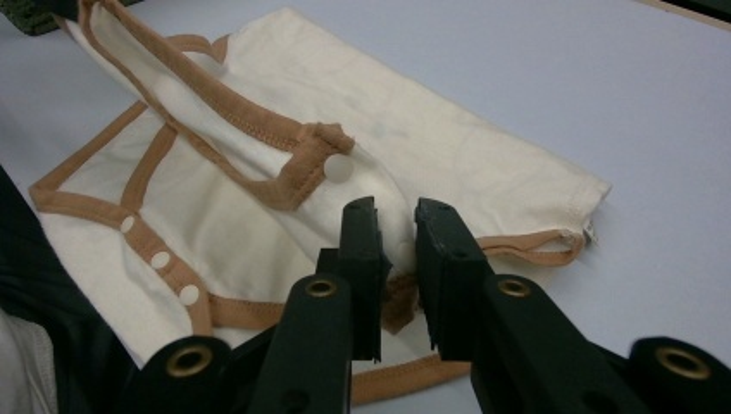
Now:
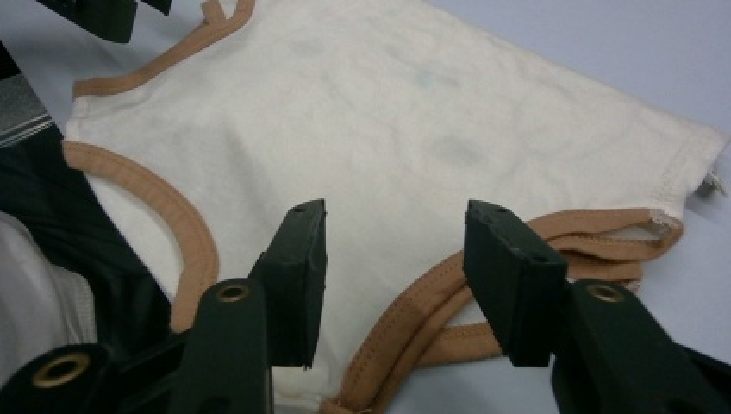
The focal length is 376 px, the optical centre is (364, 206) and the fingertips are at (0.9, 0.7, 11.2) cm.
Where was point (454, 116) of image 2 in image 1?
[404, 161]
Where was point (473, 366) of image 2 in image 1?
[394, 402]
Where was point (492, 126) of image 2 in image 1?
[436, 169]
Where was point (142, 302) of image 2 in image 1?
[100, 348]
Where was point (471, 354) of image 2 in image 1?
[394, 391]
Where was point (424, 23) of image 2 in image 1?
[379, 76]
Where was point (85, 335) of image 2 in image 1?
[44, 385]
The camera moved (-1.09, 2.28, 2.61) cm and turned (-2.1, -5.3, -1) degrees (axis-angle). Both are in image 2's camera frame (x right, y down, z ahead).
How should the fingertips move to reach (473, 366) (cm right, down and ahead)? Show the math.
Match in image 1: (394, 402)
Lens distortion: small
Without the rotation = (394, 402) rotated by (2.1, 5.3, 1) degrees = (425, 388)
Parallax in x = 425 − 473 = -48 px
Pixels from centre = 425 − 364 = 61 px
Depth = (focal length × move right − pixels from centre × move ahead) ÷ parallax = (376 × (-1.09) − 61 × 2.61) ÷ (-48) = (-409.84 − 159.21) ÷ (-48) = -569.05 ÷ (-48) = 11.9 cm
Right of the camera = (x − centre x) × depth ÷ focal length = (473 − 364) × 11.9 ÷ 376 = 3.4 cm
Down from the camera = (y − centre y) × depth ÷ focal length = (366 − 206) × 11.9 ÷ 376 = 5.1 cm
Offset = (right, down, depth) − fingertips = (3.4, 5.1, 11.9) − (0.9, 0.7, 11.2) = (2.5, 4.4, 0.7) cm
Between the fingers? no
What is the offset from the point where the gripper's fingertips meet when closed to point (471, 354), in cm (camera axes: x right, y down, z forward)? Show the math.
Match in image 1: (394, 391)
Lens distortion: small
Without the rotation = (394, 391) rotated by (2.1, 5.3, 1) degrees = (425, 377)
Parallax in x = 425 − 471 = -46 px
Pixels from centre = 425 − 364 = 61 px
Depth = (focal length × move right − pixels from centre × move ahead) ÷ parallax = (376 × (-1.09) − 61 × 2.61) ÷ (-46) = (-409.84 − 159.21) ÷ (-46) = -569.05 ÷ (-46) = 12.4 cm
Right of the camera = (x − centre x) × depth ÷ focal length = (471 − 364) × 12.4 ÷ 376 = 3.5 cm
Down from the camera = (y − centre y) × depth ÷ focal length = (354 − 206) × 12.4 ÷ 376 = 4.9 cm
Offset = (right, down, depth) − fingertips = (3.5, 4.9, 12.4) − (0.9, 0.7, 11.2) = (2.6, 4.2, 1.2) cm
Between the fingers? no
